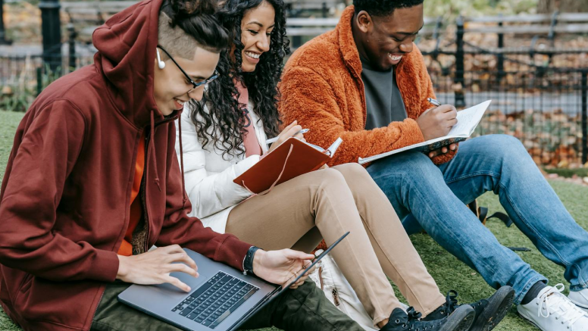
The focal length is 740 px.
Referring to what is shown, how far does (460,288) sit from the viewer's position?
3.73 meters

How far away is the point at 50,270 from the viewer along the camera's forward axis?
2.23 m

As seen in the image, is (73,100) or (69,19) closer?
(73,100)

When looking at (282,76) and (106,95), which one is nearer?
(106,95)

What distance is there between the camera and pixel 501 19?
1312 cm

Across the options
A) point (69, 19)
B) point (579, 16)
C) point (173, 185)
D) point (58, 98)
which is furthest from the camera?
point (69, 19)

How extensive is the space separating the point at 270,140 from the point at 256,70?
1.18 feet

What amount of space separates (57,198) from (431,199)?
1.68 m

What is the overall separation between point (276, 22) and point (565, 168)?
4609 mm

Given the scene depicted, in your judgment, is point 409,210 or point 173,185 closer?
point 173,185

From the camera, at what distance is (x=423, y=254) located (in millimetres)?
4069

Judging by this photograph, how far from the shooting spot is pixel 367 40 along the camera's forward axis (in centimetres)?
374

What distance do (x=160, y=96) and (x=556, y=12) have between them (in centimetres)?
1168

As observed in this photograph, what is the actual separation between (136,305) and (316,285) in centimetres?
71

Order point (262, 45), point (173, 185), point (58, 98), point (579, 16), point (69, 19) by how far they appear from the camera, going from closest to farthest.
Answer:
point (58, 98), point (173, 185), point (262, 45), point (579, 16), point (69, 19)

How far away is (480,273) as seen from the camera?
129 inches

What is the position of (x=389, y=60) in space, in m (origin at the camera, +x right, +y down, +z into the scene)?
(0.49, -0.54, 3.78)

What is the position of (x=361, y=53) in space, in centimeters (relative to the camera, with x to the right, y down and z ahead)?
(35, -58, 382)

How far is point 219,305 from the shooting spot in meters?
2.48

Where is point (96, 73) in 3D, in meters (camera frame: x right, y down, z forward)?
(-0.65, -0.30, 2.38)

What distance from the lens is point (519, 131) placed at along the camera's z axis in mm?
7920

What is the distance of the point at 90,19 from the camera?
15667mm

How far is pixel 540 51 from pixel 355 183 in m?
4.98
